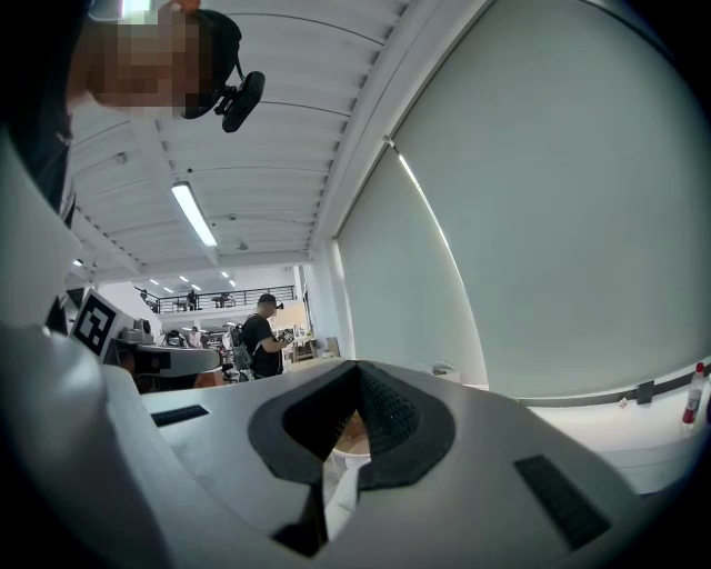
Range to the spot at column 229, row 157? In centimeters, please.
121.5
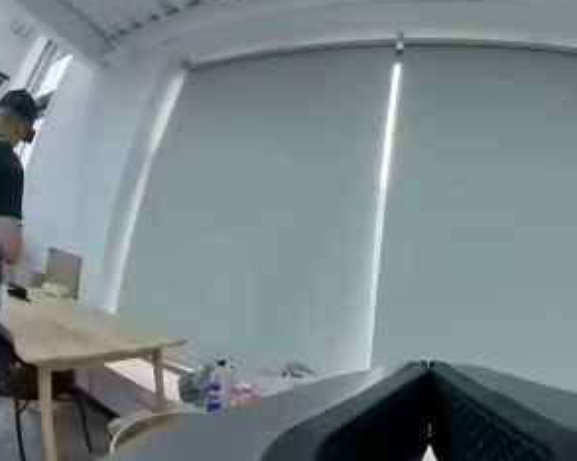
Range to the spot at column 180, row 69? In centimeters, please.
234.2
